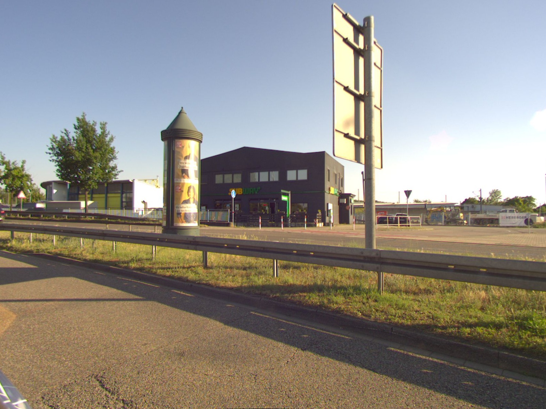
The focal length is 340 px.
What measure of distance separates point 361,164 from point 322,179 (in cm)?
2682

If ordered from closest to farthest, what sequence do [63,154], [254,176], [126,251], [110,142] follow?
[126,251] < [63,154] < [110,142] < [254,176]

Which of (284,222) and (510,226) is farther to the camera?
(510,226)

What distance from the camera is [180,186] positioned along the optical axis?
13.4 meters

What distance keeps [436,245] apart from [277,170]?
23.1 metres

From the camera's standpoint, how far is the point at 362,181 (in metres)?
7.54

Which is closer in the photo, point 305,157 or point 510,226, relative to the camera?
point 305,157

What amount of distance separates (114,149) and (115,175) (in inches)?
104

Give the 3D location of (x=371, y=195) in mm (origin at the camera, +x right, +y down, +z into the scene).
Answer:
(2126, -193, 7423)

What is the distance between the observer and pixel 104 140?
3276 centimetres

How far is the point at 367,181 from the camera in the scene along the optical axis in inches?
295

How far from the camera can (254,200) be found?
3712 cm

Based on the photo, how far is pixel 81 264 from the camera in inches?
345

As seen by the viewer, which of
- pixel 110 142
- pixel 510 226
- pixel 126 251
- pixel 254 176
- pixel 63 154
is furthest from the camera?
pixel 510 226

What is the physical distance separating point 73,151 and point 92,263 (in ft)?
93.3

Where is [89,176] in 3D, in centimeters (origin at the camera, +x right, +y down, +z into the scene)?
(-1726, -264, 3160)

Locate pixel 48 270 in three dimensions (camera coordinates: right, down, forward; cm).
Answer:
(-570, 162, 849)

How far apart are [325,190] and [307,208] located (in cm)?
761

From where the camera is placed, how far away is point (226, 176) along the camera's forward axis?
3873 centimetres

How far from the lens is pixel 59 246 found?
12.4 m

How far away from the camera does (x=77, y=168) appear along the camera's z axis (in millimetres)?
31618

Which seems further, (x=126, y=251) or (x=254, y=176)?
(x=254, y=176)

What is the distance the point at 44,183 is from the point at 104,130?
95.0 feet
